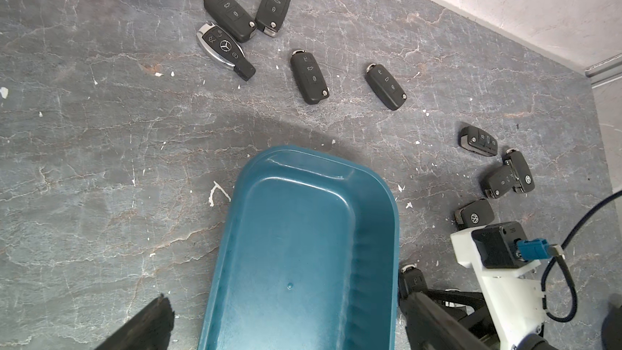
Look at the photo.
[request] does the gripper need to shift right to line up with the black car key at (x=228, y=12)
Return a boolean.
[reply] false
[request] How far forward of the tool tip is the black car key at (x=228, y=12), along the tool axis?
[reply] 10.8 inches
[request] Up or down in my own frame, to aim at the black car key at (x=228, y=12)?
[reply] up
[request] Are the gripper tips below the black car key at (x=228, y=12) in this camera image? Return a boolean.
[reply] true
